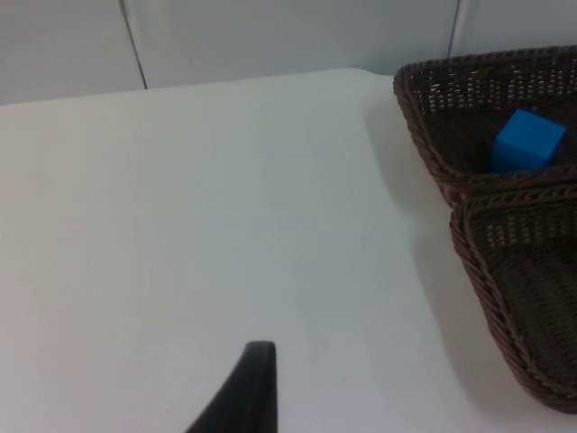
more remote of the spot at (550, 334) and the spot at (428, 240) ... spot at (428, 240)
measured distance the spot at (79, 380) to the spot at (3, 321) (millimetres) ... 98
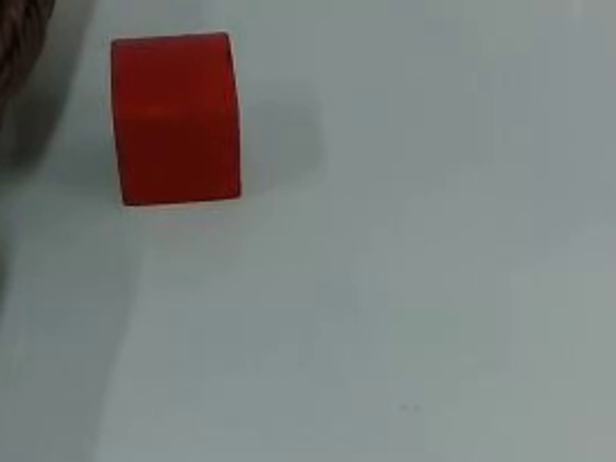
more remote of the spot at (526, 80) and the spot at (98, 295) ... spot at (526, 80)
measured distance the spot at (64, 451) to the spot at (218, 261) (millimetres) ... 109
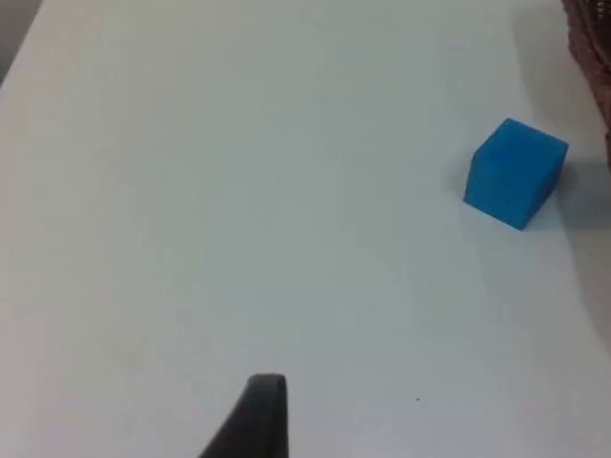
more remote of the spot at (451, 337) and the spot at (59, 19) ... spot at (59, 19)
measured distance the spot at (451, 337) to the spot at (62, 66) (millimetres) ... 441
